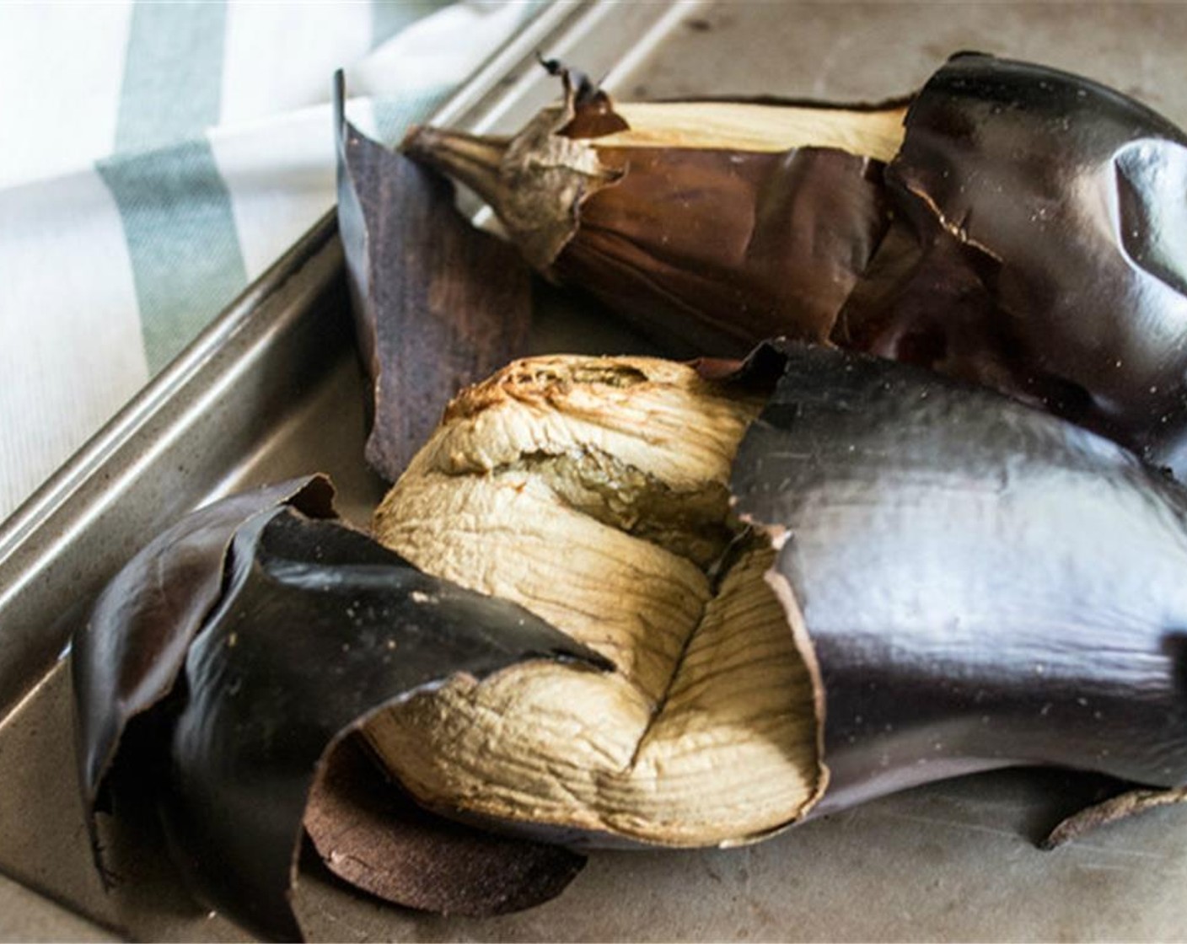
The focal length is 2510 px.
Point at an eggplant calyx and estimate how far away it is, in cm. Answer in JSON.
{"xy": [523, 174], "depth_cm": 52.8}
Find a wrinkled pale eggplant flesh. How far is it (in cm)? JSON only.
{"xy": [621, 590], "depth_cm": 43.4}
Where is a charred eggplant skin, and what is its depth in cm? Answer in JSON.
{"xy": [159, 621], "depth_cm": 43.0}
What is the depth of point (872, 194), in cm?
48.5
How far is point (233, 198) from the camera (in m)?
0.578
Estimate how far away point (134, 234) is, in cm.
56.8
